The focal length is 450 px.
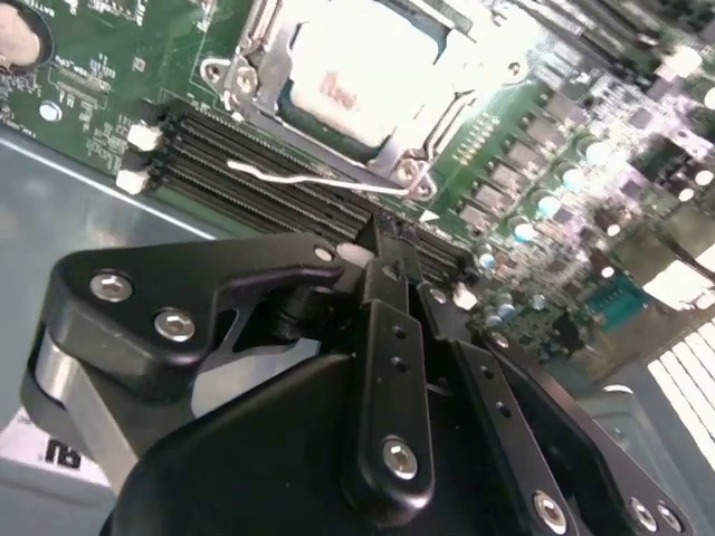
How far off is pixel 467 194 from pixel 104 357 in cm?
15.3

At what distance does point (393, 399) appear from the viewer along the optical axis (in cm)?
7.3

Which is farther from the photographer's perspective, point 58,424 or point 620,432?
point 620,432

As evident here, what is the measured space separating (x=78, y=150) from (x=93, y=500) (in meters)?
0.140

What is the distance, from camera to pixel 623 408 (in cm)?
18.1

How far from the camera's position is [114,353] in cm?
6.5

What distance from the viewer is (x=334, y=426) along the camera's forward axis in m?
0.071

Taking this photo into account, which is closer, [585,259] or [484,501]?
[484,501]

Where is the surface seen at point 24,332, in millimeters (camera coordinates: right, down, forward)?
(-198, 40, 261)

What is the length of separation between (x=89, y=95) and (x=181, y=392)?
151 mm

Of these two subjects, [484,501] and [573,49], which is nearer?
[484,501]

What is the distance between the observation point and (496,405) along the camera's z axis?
0.084 m

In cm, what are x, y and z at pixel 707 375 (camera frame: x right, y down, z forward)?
(13.4, 4.2, 16.6)

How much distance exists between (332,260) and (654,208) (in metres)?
0.153

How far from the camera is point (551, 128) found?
0.538 ft

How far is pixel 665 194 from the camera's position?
182mm

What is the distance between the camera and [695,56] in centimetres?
13.7

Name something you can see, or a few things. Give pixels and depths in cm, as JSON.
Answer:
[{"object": "cpu cover", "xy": [385, 156], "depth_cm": 17.2}]
